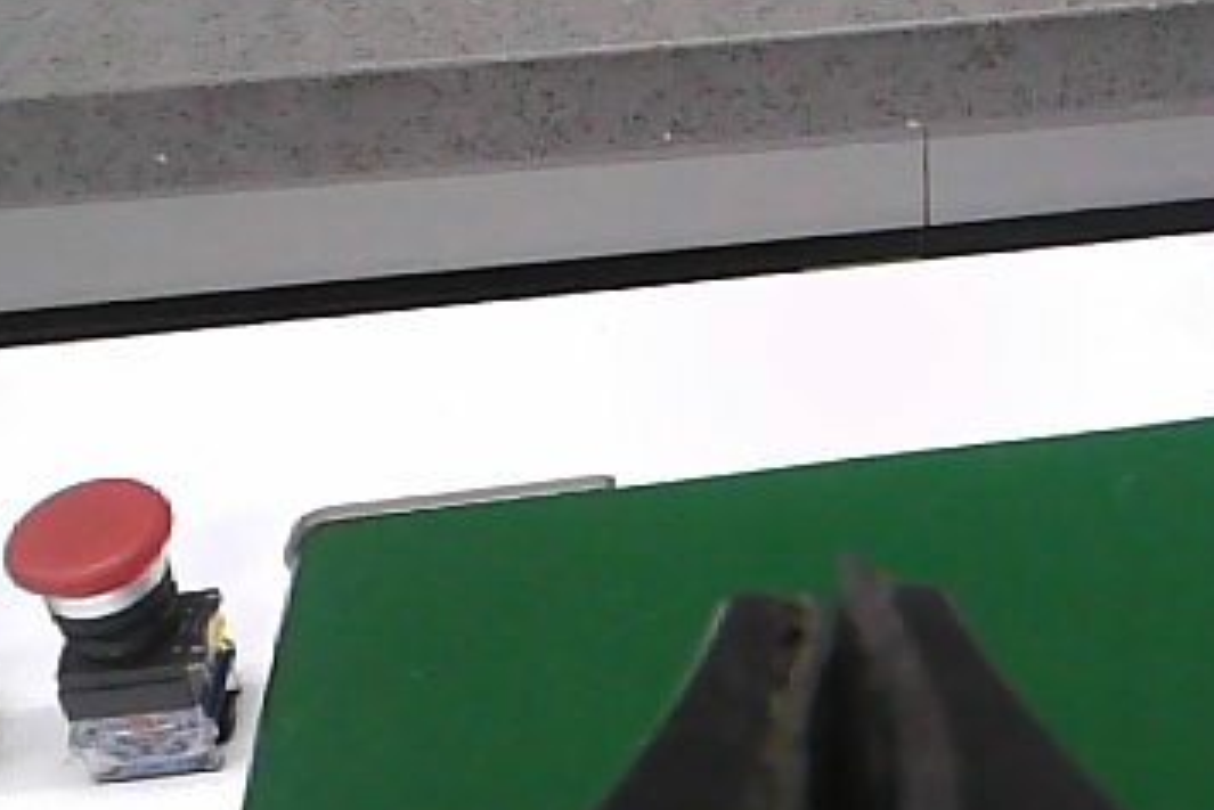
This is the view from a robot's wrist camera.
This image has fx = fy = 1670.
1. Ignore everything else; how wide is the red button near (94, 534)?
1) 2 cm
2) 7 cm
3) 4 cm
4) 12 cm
3
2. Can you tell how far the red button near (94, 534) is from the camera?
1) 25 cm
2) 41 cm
2
